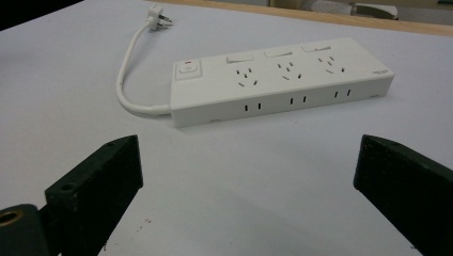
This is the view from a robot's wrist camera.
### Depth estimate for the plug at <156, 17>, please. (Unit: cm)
38.5 cm.

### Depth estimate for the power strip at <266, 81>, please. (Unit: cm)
22.6 cm.

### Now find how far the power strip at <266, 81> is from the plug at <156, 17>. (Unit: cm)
26.2 cm.

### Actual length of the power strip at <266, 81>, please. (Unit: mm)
212 mm.

